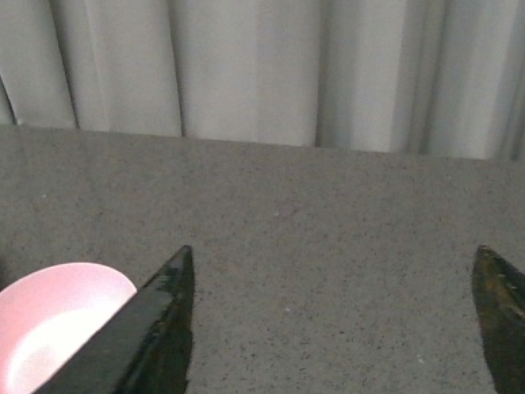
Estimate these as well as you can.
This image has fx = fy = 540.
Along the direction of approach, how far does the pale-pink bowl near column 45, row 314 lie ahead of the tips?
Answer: Only counting the approach direction, the pale-pink bowl near column 45, row 314 is forward of the fingertip plane by 9.0 inches.
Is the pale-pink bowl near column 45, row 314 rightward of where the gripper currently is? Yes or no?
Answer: no
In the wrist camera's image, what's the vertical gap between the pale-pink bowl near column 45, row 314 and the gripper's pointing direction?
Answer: In the gripper's frame, the pale-pink bowl near column 45, row 314 sits relative to its pointing line, up or down, at 10.8 inches down.
